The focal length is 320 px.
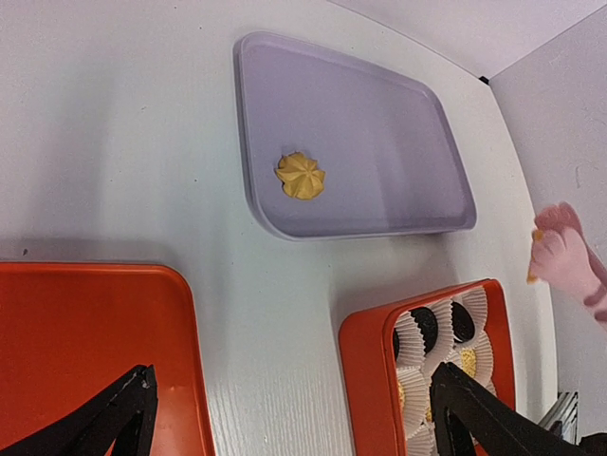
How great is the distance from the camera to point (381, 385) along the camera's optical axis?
204mm

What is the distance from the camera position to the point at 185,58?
0.259 metres

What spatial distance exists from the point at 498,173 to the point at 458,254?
0.237 metres

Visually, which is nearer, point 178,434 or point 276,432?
point 178,434

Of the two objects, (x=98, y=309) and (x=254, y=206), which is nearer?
(x=98, y=309)

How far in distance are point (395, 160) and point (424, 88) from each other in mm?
167

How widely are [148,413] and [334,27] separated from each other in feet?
1.475

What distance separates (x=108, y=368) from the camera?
0.166m

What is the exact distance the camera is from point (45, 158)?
0.181 meters

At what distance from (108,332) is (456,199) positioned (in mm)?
403

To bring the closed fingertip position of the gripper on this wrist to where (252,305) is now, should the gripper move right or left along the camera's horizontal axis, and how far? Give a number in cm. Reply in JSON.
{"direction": "left", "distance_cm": 3.0}

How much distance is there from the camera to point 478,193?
16.72 inches

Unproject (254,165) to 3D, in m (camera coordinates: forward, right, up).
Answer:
(0.258, -0.032, 0.046)

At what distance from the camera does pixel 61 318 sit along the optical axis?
16.0 centimetres

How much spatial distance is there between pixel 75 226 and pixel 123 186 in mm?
45

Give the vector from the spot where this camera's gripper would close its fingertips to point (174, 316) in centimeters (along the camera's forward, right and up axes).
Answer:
(10.2, -7.8, -0.9)

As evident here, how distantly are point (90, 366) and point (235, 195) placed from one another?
162 mm

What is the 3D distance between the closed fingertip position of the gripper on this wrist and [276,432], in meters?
0.151

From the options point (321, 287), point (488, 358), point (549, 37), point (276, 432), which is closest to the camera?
point (276, 432)

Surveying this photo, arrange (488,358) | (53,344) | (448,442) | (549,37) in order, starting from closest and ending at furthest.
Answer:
(448,442) → (53,344) → (488,358) → (549,37)

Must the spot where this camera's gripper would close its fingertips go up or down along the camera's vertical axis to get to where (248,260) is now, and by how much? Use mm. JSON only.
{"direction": "up", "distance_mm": 25}

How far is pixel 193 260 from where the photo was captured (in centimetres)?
21.6

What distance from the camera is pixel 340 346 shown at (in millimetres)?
247

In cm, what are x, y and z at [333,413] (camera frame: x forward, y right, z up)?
(22.8, 3.1, -15.4)

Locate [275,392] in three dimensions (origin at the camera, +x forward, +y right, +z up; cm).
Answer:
(21.3, -1.4, -12.4)

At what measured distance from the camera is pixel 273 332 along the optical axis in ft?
0.747

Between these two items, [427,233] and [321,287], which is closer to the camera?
[321,287]
